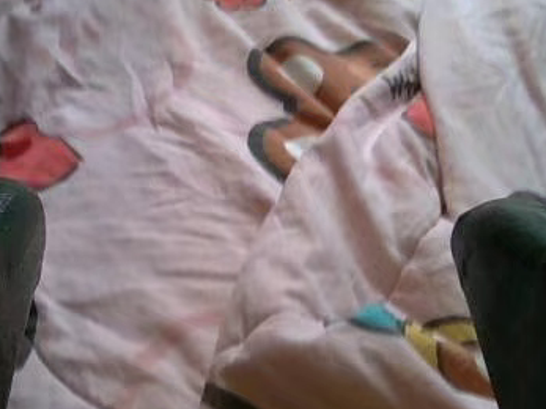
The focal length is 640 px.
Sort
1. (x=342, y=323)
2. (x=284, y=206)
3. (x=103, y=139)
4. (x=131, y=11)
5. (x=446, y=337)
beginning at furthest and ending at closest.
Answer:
(x=131, y=11) → (x=103, y=139) → (x=284, y=206) → (x=446, y=337) → (x=342, y=323)

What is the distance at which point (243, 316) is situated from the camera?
0.927ft

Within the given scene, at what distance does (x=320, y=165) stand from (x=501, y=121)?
0.12 m

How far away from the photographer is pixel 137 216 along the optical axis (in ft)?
1.24

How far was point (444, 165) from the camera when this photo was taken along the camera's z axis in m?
0.37

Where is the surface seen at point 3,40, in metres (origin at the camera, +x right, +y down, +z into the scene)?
(-0.204, -0.125, 0.456)

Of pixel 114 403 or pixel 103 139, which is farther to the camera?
pixel 103 139

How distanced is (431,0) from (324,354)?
0.37 metres

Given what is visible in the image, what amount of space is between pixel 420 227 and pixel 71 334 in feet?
0.62

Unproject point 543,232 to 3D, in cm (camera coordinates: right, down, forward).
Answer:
(3.5, 0.4, 8.7)

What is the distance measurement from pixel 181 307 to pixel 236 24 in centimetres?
28.7

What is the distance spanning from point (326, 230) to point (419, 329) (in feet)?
0.24

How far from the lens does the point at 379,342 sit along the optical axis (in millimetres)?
242

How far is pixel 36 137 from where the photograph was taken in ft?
1.35

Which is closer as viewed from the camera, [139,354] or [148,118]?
[139,354]

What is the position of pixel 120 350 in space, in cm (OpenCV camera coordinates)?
(-7.8, 7.4, 31.6)

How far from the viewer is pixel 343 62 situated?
501 mm

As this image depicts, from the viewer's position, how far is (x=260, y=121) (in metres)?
0.45

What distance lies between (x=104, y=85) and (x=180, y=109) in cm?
6.1

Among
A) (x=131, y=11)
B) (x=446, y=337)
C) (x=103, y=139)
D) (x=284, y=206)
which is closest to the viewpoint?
(x=446, y=337)

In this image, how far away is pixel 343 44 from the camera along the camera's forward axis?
0.52m

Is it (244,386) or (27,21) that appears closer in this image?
(244,386)

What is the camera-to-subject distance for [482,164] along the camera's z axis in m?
0.38
